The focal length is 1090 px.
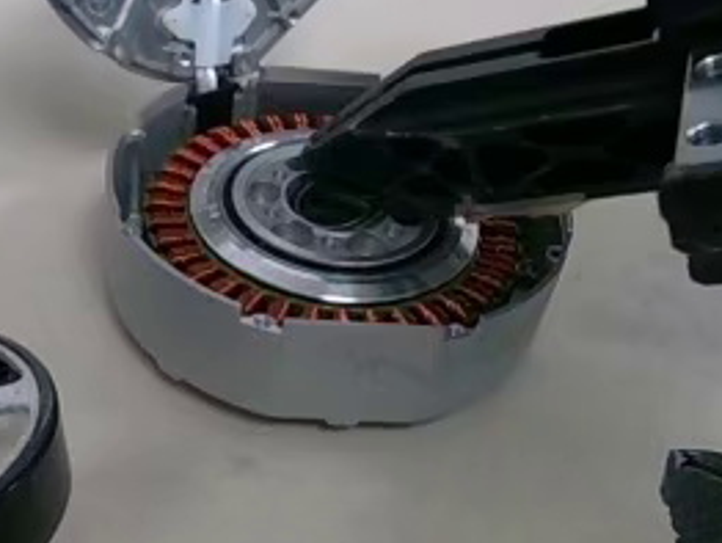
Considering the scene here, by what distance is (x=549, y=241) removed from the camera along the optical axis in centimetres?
22.1

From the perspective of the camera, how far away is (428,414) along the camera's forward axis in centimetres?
20.6

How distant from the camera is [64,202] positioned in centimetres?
24.8

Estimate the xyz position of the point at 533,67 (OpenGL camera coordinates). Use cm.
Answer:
(2.8, 3.3, -19.2)

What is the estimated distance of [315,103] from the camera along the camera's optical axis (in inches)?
10.00

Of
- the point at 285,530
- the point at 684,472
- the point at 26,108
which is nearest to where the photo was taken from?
the point at 684,472

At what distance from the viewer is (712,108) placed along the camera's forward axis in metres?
0.16

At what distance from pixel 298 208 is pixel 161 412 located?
4.9 centimetres

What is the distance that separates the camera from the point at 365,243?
213 millimetres

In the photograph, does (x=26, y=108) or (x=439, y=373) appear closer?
(x=439, y=373)

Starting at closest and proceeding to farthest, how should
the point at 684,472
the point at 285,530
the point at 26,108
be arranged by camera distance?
the point at 684,472 → the point at 285,530 → the point at 26,108

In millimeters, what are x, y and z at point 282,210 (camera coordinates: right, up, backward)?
(-16, 12, -217)

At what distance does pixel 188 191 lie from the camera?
0.729 ft

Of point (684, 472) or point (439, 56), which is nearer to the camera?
point (684, 472)

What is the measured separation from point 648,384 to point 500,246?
42mm

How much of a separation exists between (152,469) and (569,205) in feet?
0.29

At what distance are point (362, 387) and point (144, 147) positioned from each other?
7.4cm

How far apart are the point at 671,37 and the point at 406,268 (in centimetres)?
6.3

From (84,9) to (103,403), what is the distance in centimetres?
8.2

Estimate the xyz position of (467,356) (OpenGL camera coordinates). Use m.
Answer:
(0.019, -0.016, -0.200)

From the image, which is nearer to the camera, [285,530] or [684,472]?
[684,472]

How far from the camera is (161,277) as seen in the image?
19.5cm

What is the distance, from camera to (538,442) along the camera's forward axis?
210mm
